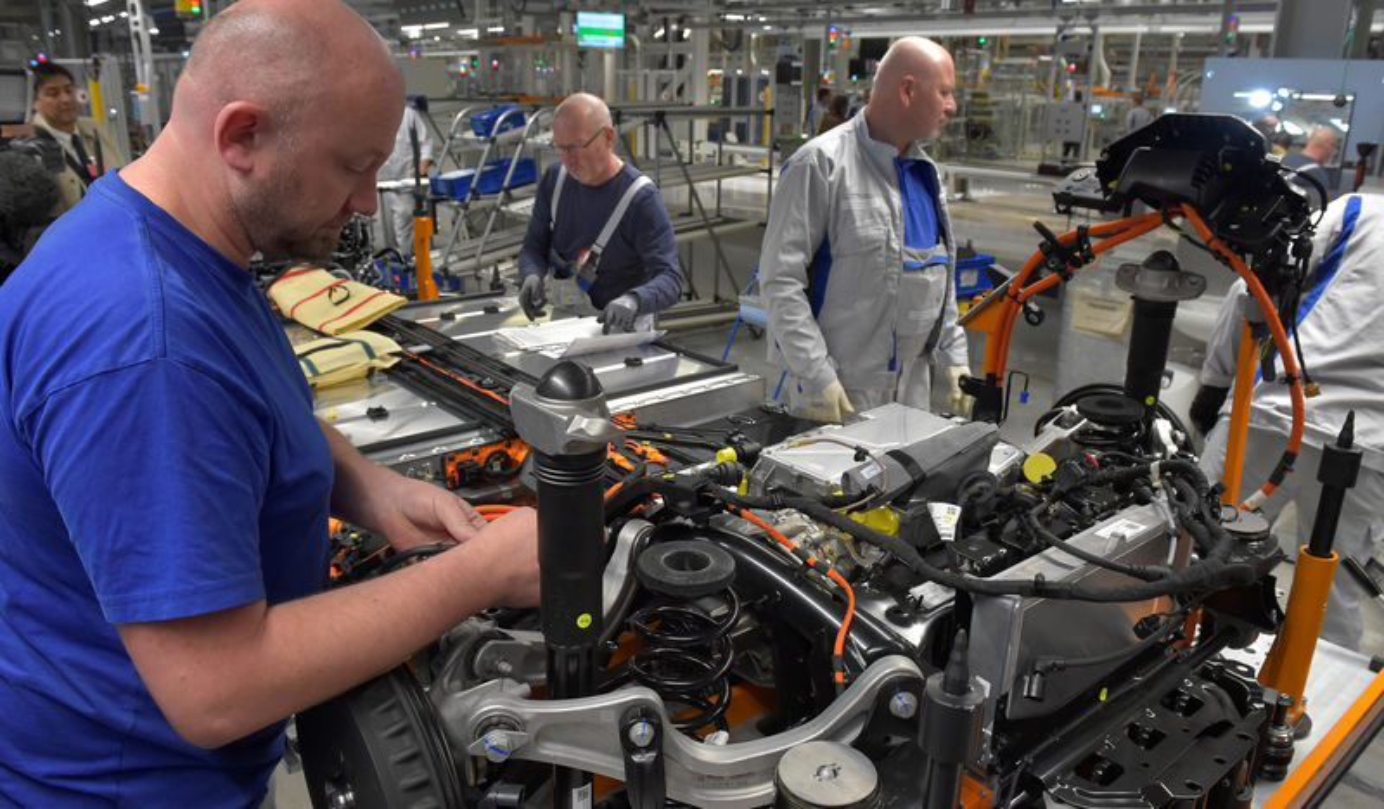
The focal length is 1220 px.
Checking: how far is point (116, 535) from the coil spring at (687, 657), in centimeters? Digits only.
80.2
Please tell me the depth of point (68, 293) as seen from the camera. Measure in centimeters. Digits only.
154.4
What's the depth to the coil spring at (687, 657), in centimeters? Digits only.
181.9
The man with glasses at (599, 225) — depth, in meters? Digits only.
4.041
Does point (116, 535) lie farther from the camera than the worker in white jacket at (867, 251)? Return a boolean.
false
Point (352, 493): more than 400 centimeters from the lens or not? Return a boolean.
false
